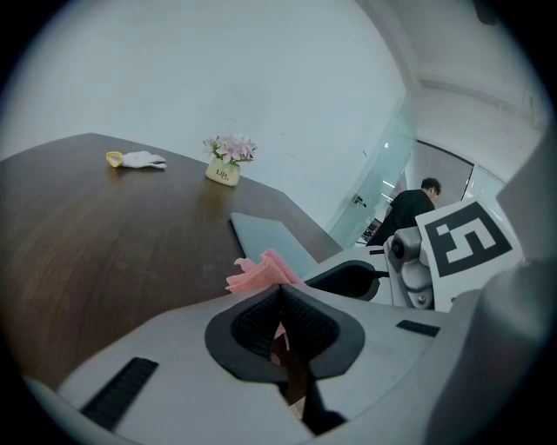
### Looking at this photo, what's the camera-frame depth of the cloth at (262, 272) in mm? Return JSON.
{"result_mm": 107}

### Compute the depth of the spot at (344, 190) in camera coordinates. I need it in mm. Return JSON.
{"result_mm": 1211}

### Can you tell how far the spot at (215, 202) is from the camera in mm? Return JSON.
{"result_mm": 320}

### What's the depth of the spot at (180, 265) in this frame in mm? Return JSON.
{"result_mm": 141}

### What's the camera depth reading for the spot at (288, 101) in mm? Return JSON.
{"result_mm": 601}

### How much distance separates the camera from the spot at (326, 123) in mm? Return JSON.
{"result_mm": 773}

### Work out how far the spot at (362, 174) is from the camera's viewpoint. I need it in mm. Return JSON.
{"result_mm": 1224}

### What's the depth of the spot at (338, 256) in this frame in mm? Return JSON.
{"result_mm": 151}

